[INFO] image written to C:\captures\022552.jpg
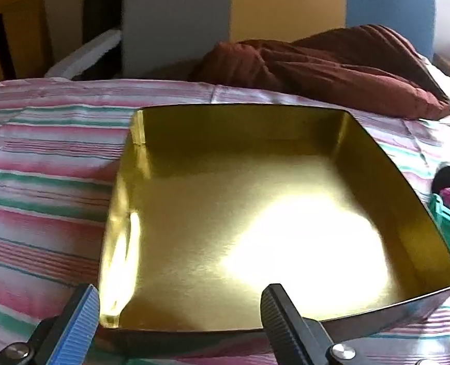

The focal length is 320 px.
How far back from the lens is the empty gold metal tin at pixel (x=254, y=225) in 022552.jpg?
305 millimeters
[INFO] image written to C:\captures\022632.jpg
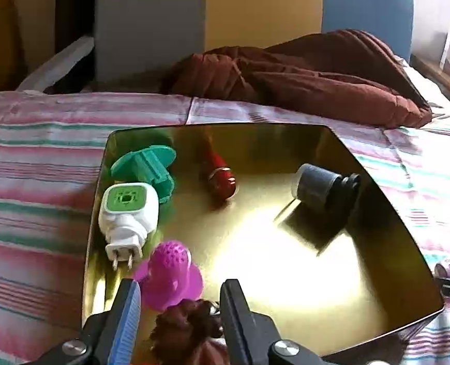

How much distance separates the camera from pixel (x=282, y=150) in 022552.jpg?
405 millimeters
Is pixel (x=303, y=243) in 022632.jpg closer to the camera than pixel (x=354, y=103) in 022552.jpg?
yes
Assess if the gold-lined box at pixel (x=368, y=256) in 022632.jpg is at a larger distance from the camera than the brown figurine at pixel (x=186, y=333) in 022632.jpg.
yes
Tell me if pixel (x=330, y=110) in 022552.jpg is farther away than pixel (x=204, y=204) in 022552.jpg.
yes
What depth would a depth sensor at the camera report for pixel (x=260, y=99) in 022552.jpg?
524 millimeters
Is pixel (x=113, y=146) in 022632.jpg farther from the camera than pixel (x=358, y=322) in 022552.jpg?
yes
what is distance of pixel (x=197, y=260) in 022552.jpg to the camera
269 millimeters
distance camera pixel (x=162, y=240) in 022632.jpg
300 millimeters
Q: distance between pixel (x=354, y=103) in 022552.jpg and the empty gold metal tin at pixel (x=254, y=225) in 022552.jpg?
358 millimeters
